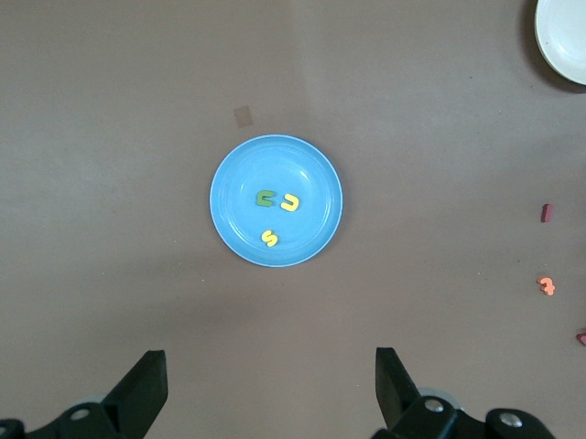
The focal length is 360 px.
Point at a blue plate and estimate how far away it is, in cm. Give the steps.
Position in the image: (279, 164)
Edges: (229, 154), (322, 247)
Size in the image = √((322 − 229)² + (247 − 154)²) = 132 px
Actual size ≈ 19.8 cm
Depth = focal length × actual size / size in the image = 360 × 19.8 / 132 = 54.0 cm
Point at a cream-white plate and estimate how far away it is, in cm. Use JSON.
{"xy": [560, 18], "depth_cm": 49.4}
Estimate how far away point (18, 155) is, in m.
0.551
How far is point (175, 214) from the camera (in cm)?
56.0
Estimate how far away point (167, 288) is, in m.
0.577
